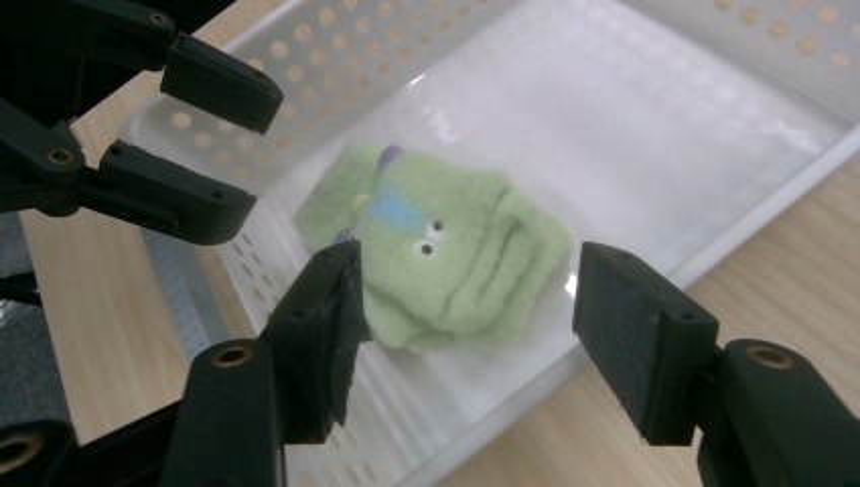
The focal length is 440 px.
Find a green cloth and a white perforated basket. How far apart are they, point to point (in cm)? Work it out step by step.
Green cloth: pixel (463, 248), depth: about 18.0 cm
White perforated basket: pixel (662, 112), depth: about 22.9 cm
Offset across the image: about 12.9 cm
Depth offset = 22.9 - 18.0 = 4.9 cm
Distance = sqrt(offset across the image^2 + depth offset^2) = sqrt(12.9^2 + 4.9^2) = 13.8 cm
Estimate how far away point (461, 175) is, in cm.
18.8
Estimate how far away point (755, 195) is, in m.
0.200
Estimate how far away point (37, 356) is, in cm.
110.5
